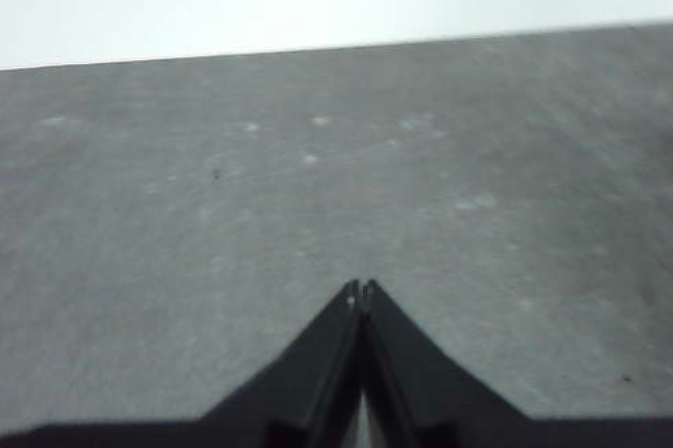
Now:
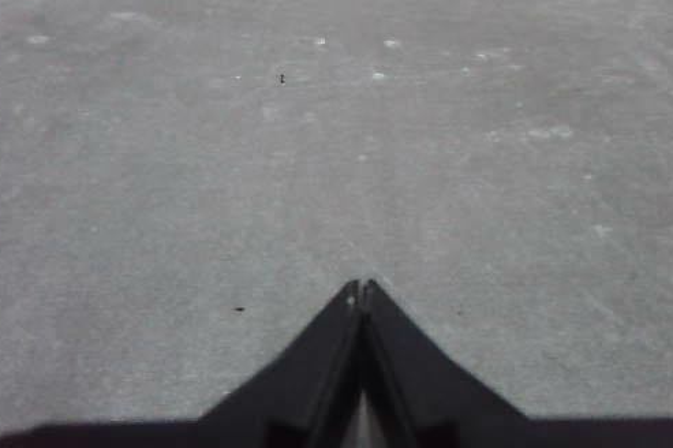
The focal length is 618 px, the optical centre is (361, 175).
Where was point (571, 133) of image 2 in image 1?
[495, 201]
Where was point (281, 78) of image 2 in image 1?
[216, 174]
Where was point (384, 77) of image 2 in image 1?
[315, 160]
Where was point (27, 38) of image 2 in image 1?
out of view
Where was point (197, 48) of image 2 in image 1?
[130, 150]
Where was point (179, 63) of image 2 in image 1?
[113, 169]
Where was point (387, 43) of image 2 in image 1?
[316, 121]
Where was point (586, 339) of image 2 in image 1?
hidden
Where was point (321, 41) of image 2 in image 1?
[252, 127]
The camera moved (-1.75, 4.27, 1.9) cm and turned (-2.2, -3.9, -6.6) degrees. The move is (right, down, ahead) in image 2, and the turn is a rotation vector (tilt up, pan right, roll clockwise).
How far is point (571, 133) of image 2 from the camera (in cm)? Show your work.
Same point in image 1: (495, 201)
Lens distortion: small
Without the rotation = (495, 201) rotated by (2.2, 3.9, 6.6) degrees = (537, 195)
Shift in y = 195 - 133 = 62 px
Pixels from centre = 195 - 175 = 20 px
Depth = (focal length * move down - pixels from centre * move ahead) / shift = (618 * 4.27 - 20 * 1.9) / 62 = (2638.86 - 38) / 62 = 2600.86 / 62 = 41.9 cm
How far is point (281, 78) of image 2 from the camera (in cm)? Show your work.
Same point in image 1: (216, 174)
Lens distortion: small
Without the rotation = (216, 174) rotated by (2.2, 3.9, 6.6) degrees = (262, 136)
Shift in y = 136 - 78 = 58 px
Pixels from centre = 136 - 175 = -39 px
Depth = (focal length * move down - pixels from centre * move ahead) / shift = (618 * 4.27 - (-39) * 1.9) / 58 = (2638.86 - (-74.1)) / 58 = 2712.96 / 58 = 46.8 cm
